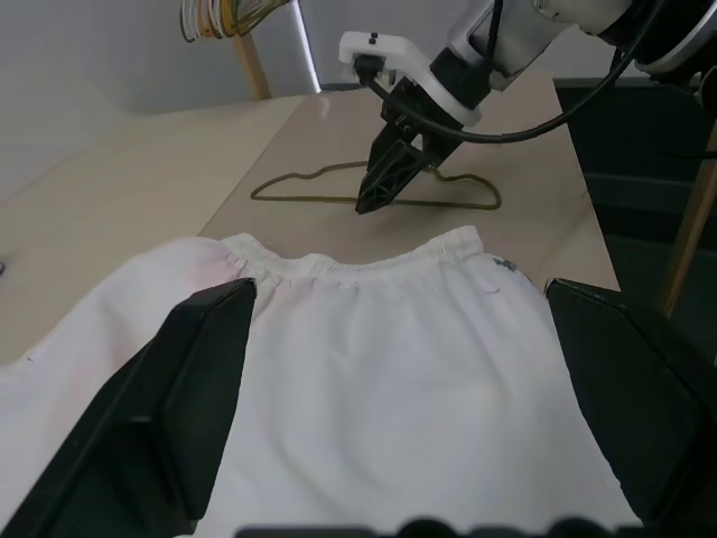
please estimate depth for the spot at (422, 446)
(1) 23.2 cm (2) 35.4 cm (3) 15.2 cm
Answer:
1
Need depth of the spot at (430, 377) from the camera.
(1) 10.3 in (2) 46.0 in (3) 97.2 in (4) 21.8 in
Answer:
1
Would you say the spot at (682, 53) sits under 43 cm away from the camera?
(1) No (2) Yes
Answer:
2
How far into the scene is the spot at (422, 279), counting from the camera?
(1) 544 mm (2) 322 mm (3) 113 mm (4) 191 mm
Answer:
2
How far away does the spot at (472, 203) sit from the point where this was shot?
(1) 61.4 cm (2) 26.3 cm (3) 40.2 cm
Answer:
3
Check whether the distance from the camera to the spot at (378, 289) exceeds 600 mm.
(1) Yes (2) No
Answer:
2
